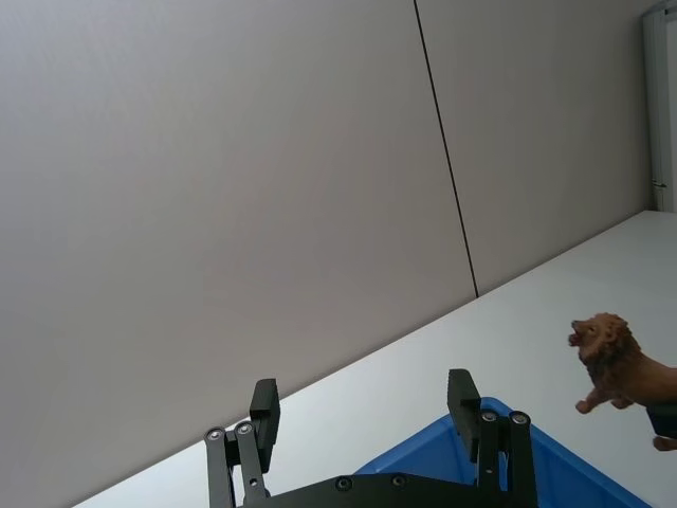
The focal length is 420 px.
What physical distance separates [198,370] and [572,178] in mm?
668

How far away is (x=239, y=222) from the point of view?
1.650 feet

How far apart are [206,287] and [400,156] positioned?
30.7cm

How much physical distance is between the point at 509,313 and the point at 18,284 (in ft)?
2.00

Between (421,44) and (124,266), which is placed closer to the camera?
(124,266)

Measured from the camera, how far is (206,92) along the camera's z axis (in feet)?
1.53

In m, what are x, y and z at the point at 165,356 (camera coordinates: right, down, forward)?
(-0.205, 0.127, 0.487)

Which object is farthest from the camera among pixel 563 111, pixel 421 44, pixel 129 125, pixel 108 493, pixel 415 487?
pixel 563 111

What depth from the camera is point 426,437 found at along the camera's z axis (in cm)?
34.4

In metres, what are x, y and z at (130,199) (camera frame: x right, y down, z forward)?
(-0.229, -0.053, 0.453)

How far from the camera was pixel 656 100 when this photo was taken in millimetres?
727

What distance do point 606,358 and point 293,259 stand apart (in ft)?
1.20

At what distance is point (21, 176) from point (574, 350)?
2.101 feet

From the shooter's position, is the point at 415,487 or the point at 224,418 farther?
the point at 224,418

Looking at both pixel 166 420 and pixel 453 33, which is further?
pixel 453 33

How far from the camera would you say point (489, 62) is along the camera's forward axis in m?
0.61

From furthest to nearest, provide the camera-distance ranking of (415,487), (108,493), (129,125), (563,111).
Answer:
1. (563,111)
2. (108,493)
3. (129,125)
4. (415,487)

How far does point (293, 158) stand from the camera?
0.52 m

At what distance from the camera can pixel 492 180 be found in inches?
25.44

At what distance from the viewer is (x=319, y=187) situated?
1.759ft

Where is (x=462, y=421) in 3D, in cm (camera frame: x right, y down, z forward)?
(4.8, 6.8, 16.2)

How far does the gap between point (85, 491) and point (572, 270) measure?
29.23 inches

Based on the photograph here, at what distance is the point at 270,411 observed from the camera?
0.17 metres
